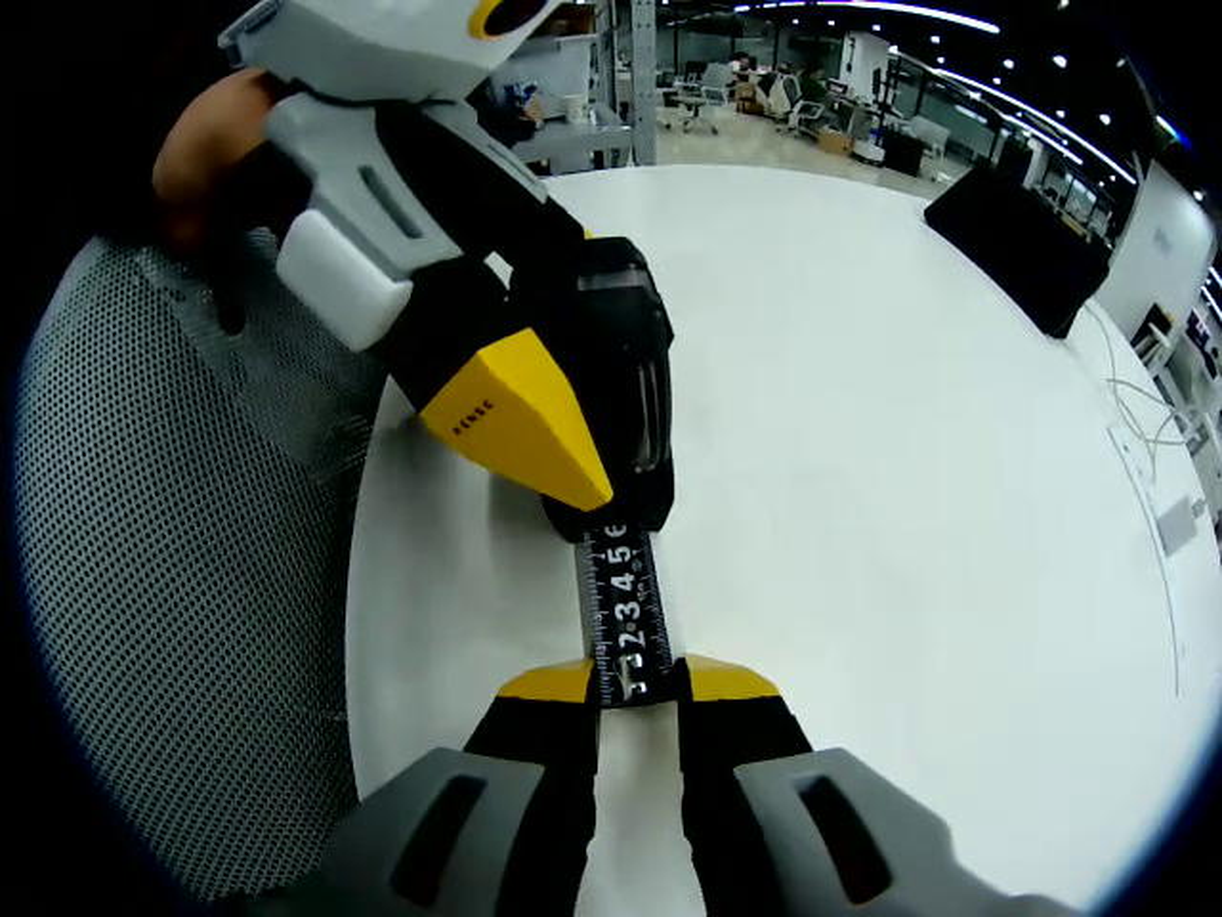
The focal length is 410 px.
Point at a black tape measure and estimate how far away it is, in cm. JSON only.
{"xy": [621, 600], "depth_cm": 12.4}
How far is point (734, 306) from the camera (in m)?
0.219
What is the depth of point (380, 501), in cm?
16.2
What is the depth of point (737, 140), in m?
2.749
